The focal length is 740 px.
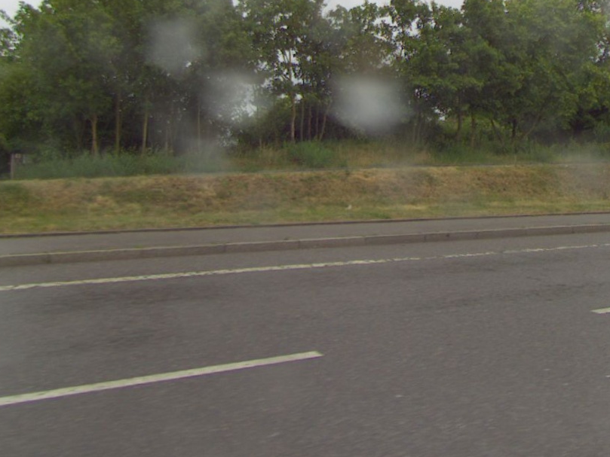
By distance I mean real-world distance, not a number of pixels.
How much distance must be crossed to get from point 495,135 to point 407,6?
6.71m

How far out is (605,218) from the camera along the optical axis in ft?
44.1

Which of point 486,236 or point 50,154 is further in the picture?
point 50,154

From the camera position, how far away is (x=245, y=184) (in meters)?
13.6

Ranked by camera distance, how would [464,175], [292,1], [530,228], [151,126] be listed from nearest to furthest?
[530,228], [464,175], [292,1], [151,126]

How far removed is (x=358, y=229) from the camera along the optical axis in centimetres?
1105

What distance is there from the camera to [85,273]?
777cm

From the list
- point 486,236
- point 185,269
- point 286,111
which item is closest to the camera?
point 185,269

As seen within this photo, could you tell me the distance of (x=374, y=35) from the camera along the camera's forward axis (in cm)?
2526

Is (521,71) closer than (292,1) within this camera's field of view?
No

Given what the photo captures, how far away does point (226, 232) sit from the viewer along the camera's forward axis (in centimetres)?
1044

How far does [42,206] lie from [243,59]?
10.4m

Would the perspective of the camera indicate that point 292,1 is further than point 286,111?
No

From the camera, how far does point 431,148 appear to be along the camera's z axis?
81.0 feet

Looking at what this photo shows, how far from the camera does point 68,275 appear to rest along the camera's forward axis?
7.62m

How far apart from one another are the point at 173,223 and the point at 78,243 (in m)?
2.07

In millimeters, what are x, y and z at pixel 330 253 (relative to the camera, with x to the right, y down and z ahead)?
(328, 290, 9505)

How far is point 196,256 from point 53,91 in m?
13.0

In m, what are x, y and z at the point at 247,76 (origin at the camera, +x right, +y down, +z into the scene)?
(-1.60, -4.11, 20.57)

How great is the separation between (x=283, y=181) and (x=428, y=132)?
14.1m

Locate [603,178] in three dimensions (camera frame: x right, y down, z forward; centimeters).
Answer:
(753, -122, 1847)

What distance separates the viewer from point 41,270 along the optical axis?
27.2ft

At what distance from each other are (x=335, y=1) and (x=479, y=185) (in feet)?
31.8
